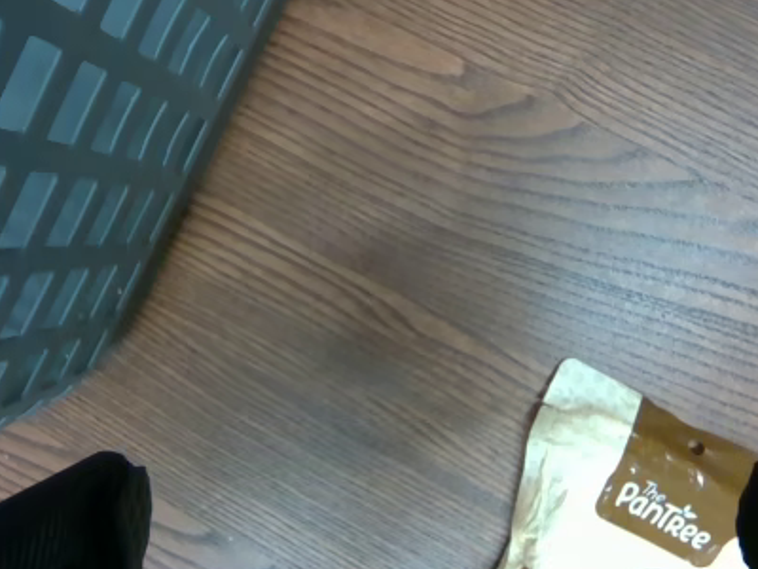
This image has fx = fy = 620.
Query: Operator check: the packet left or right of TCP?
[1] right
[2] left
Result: [1] right
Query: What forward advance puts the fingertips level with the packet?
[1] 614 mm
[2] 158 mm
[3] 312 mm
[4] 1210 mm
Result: [2] 158 mm
